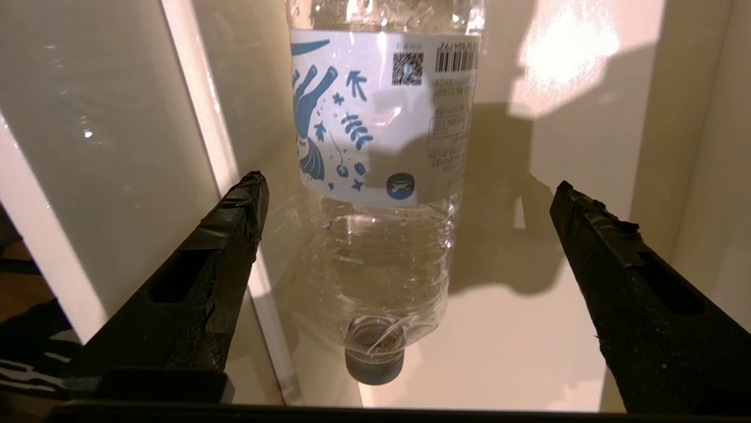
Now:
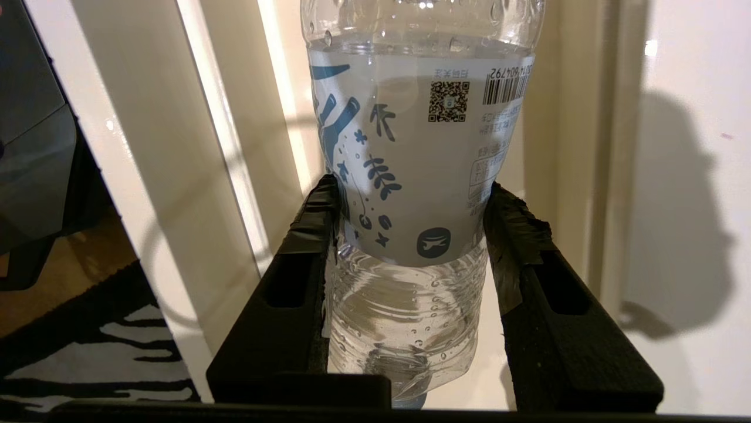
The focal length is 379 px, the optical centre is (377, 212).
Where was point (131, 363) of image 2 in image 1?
hidden
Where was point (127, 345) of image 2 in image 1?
hidden
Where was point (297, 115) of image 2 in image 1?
hidden
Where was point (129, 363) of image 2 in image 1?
hidden
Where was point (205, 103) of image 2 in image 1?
[192, 121]
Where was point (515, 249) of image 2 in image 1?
on the gripper
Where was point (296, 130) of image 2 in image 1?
hidden
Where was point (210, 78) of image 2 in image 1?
[199, 88]
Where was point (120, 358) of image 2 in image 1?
hidden
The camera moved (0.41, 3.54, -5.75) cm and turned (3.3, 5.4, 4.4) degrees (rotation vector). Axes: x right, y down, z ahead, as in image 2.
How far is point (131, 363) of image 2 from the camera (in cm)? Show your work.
In image 1: hidden, so can't triangulate
Depth ≈ 84.3 cm
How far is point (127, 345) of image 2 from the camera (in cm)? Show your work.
In image 1: hidden, so can't triangulate
Depth ≈ 82.6 cm
